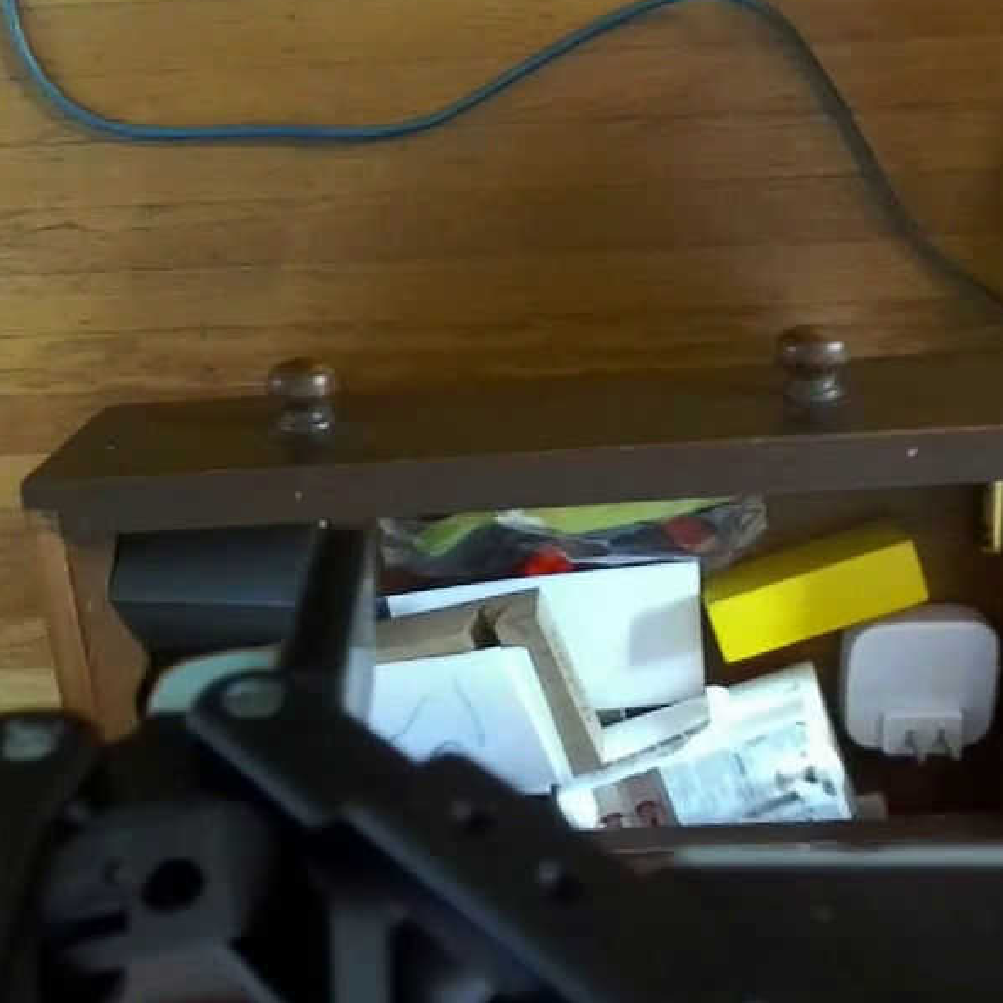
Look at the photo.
1. Report the depth value at the white charger at pixel (920, 673). Say it as you would aloud.
forty-nine centimetres
2. What's the actual width across the yellow block at pixel (814, 592)? Say it as you would aloud.
four centimetres
3. How wide should I open the fingers to get around the white charger at pixel (920, 673)? Say it as you would aloud.
six centimetres
4. Whats the length of the yellow block at pixel (814, 592)
Say it as you would aloud.
eight centimetres
5. Checking: how far is the yellow block at pixel (814, 592) from my camera right now? Say it as you would aloud.
forty-eight centimetres
